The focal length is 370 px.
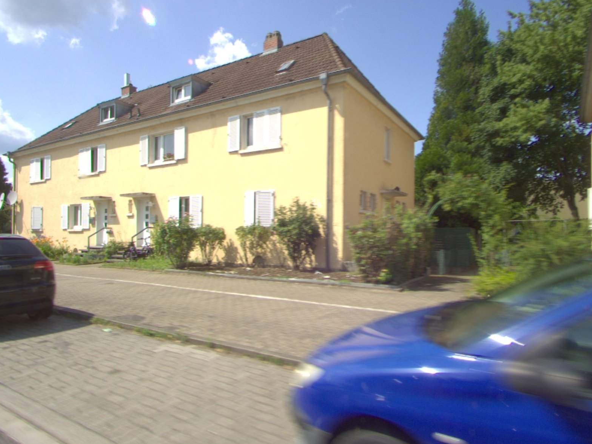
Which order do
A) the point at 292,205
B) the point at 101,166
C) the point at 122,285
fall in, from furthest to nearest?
the point at 101,166
the point at 292,205
the point at 122,285

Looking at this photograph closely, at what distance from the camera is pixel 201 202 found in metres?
15.5

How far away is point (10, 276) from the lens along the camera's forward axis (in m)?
5.66

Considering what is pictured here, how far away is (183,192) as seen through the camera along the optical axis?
16.2 m

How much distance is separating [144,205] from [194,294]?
11120 millimetres

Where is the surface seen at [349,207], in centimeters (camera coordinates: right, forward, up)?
(179, 1231, 48)

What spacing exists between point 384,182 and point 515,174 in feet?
23.1

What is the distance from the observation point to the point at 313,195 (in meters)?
12.5

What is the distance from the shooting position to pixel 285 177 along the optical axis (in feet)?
43.3

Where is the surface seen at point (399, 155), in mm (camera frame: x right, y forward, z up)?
(4731, 16766, 2921)

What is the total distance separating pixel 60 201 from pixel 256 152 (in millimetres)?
14442

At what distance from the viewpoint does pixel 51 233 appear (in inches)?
881

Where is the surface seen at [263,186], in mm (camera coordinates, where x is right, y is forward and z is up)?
(-1201, 13744, 1270)

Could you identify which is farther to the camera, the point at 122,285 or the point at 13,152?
the point at 13,152

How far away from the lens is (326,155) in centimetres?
1229

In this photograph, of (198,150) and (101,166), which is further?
(101,166)

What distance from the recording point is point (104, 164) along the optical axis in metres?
19.4

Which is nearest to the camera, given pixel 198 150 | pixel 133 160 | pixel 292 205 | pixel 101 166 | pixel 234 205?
pixel 292 205

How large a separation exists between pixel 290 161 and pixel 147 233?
8.66 m

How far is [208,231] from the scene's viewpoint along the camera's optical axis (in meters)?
13.4

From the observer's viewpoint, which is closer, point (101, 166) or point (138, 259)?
point (138, 259)

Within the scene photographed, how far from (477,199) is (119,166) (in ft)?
54.2

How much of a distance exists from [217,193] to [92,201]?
29.8 ft
